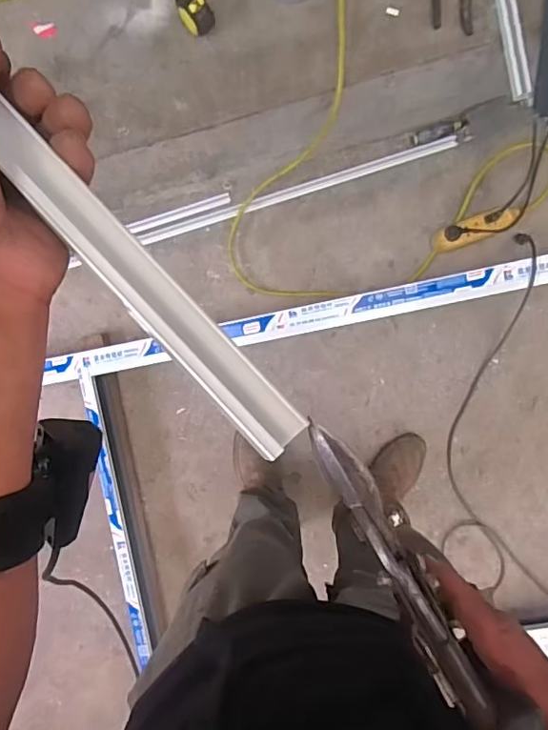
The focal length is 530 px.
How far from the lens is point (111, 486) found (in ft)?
3.820

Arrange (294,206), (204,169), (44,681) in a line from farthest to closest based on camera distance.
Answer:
(44,681) > (294,206) > (204,169)

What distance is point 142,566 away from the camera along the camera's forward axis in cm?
121.8

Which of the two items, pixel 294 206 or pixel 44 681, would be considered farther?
pixel 44 681

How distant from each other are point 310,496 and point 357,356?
34.1cm

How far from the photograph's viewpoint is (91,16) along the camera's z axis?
0.914m

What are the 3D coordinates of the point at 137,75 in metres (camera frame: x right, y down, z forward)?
(-0.235, -0.494, 0.921)

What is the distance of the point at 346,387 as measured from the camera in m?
1.220

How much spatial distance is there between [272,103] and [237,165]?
9.79 inches

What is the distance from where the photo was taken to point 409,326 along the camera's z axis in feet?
3.907

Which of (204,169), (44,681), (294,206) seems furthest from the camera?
(44,681)

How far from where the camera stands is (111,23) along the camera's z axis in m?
0.913

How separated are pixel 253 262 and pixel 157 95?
39.8 cm

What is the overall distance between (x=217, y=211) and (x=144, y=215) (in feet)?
0.634

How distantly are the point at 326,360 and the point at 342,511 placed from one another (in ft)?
1.093

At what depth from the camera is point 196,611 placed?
21.14 inches

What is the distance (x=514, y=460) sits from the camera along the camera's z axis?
119.9 cm

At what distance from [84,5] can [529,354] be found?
108.4 centimetres

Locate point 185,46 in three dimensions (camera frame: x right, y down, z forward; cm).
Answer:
(-15.3, -54.3, 92.5)

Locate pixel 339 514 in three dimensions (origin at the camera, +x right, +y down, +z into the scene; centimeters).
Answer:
(13.6, 31.3, 110.6)

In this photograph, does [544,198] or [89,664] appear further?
[89,664]

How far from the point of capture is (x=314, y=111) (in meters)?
0.991
